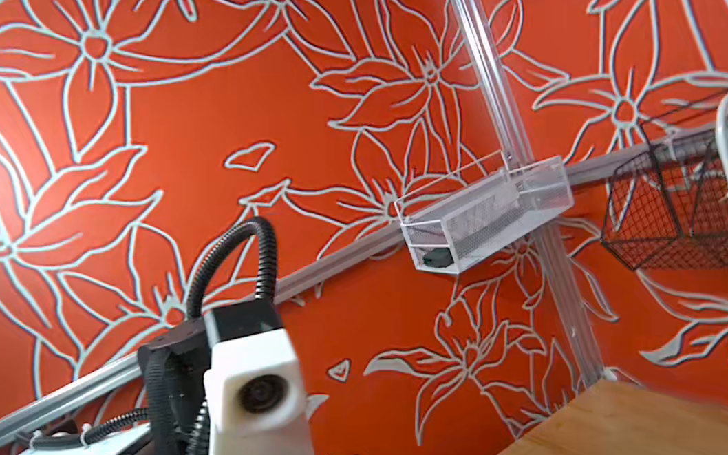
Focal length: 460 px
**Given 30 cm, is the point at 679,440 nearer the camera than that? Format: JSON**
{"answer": false}

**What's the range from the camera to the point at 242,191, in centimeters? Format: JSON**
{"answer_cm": 72.9}

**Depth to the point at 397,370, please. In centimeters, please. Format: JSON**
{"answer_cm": 80.2}

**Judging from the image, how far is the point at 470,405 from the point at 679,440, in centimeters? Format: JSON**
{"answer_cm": 32.4}

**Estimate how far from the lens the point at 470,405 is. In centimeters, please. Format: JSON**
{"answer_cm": 84.9}

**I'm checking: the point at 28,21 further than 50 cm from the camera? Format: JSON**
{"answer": true}

